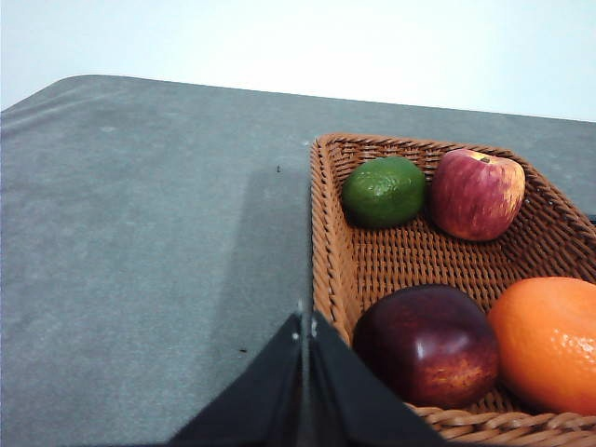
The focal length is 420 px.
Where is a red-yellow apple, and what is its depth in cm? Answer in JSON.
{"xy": [477, 188], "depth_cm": 32.2}
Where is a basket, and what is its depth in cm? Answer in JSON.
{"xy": [360, 264], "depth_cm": 32.1}
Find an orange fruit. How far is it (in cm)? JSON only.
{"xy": [543, 318], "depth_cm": 20.8}
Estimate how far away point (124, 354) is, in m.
0.248
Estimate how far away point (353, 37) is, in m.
0.668
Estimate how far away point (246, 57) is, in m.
0.686
